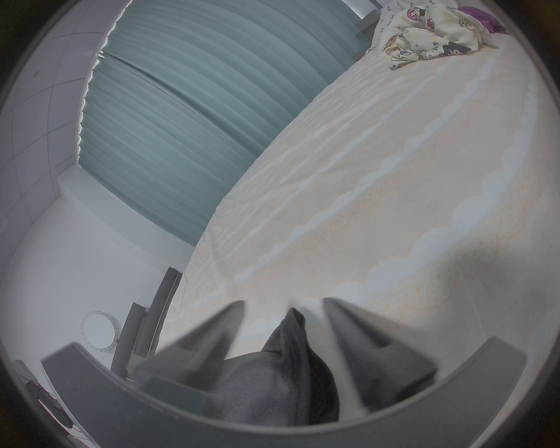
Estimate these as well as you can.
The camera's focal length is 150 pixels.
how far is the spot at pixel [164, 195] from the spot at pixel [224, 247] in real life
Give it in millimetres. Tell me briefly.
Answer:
Looks like 1854 mm.
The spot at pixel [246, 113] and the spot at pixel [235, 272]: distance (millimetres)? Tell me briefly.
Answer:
Roughly 1367 mm in a straight line.
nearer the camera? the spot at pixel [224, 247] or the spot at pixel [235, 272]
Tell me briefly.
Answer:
Should be the spot at pixel [235, 272].
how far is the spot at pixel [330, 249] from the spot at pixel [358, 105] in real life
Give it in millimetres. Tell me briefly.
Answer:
Estimated: 280 mm.
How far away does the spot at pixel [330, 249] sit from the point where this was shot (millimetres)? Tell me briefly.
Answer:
Depth: 109 mm.
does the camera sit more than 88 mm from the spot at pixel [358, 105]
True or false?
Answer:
True.
